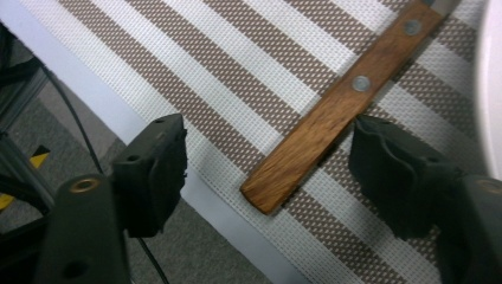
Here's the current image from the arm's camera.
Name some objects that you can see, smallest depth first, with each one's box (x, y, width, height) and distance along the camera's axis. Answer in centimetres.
- white plate: [475, 0, 27, 179], 6.4 cm
- wooden handle knife: [240, 0, 216, 214], 10.2 cm
- striped placemat: [19, 0, 465, 283], 11.0 cm

